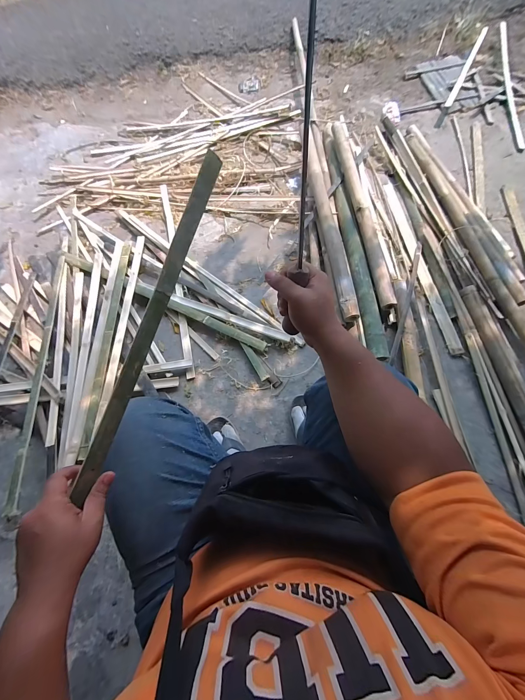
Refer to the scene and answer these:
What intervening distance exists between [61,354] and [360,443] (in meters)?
0.965

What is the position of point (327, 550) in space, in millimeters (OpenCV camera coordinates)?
(74, 228, 311)

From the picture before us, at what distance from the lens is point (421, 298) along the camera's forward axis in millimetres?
956

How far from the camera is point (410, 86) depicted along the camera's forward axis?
161.5 cm

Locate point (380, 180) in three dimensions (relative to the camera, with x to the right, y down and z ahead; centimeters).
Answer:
(53.3, -76.8, 123.7)

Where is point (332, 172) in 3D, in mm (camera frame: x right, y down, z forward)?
(304, -775, 1193)

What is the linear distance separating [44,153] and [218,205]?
117.1 centimetres

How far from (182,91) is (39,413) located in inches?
79.44

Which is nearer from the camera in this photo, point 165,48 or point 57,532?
point 57,532

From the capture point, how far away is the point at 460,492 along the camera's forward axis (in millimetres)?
282

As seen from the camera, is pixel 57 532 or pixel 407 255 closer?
pixel 57 532

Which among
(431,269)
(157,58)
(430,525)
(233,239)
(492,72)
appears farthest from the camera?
(157,58)

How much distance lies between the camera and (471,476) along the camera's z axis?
0.295 m

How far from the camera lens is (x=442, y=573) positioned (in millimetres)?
239

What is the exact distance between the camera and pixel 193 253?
111.4 cm

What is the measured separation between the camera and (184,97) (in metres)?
1.687

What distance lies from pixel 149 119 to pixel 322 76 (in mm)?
1107

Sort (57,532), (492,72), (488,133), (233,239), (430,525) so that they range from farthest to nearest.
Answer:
(492,72) → (488,133) → (233,239) → (57,532) → (430,525)

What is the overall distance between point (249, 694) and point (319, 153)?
5.125ft

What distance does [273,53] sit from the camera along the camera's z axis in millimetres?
1784

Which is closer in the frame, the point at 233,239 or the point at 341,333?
the point at 341,333

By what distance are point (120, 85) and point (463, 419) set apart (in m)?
2.620

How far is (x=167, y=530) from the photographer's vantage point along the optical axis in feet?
1.301
